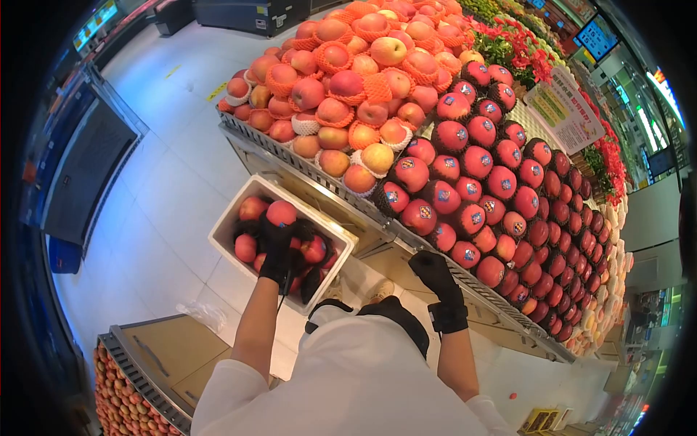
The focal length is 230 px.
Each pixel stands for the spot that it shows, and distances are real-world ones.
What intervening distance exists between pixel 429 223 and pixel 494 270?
0.849ft

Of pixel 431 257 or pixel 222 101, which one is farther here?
pixel 222 101

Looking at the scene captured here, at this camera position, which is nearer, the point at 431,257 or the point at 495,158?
the point at 431,257

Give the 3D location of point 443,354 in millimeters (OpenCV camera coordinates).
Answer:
(187, 275, 409)

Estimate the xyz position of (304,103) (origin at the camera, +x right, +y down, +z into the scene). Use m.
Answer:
(-0.139, -0.327, 0.511)

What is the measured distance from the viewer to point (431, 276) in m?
0.485

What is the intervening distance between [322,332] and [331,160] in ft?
1.441

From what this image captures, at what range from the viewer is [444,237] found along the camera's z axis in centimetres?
60.9

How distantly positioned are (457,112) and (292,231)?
58.0cm

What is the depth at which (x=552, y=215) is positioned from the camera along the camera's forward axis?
58.1 cm

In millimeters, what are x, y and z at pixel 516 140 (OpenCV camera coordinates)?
(515, -286, 554)

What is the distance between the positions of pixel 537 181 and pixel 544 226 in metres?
0.150

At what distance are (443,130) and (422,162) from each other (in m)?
0.112

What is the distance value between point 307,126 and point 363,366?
22.80 inches

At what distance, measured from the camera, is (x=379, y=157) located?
547mm

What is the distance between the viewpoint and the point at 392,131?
552mm

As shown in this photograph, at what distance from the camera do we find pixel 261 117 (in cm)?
59.3

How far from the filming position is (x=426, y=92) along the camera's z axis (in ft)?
1.704

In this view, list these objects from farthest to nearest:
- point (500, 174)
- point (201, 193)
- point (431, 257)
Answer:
point (201, 193) > point (500, 174) > point (431, 257)

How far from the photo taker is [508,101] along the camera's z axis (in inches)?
20.36

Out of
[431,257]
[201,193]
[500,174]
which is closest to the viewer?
[431,257]

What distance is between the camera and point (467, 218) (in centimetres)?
55.9
